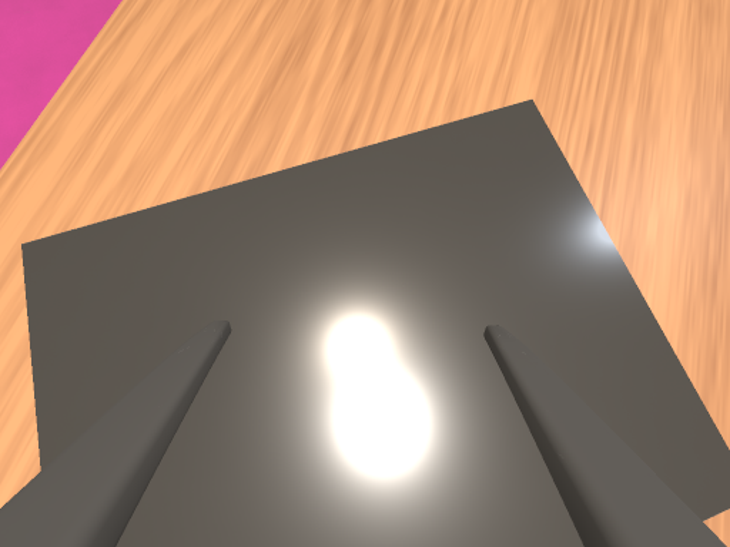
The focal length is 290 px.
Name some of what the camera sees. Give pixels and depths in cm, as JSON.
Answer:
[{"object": "box", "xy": [367, 346], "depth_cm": 11.6}]

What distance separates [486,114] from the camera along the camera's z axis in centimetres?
14.3

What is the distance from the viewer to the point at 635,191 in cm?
16.9

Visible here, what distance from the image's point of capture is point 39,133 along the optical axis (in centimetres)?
16.8

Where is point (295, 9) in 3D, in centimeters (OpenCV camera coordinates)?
(-4.6, -17.4, 19.4)

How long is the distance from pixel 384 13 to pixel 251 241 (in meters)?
0.184

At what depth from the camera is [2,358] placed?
0.456 feet

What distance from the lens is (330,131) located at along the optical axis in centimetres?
17.3

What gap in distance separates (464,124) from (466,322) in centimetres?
9.4

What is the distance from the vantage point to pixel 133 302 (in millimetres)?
118

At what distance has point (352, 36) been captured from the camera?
7.47 inches

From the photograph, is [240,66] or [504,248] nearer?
[504,248]

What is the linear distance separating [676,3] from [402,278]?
0.287 m

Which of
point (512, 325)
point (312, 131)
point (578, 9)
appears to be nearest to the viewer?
point (512, 325)

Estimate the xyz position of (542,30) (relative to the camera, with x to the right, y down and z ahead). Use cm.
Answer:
(11.8, -16.1, 19.5)

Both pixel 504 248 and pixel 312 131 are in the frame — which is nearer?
pixel 504 248

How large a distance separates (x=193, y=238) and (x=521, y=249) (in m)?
0.140

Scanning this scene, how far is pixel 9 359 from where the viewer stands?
0.139m
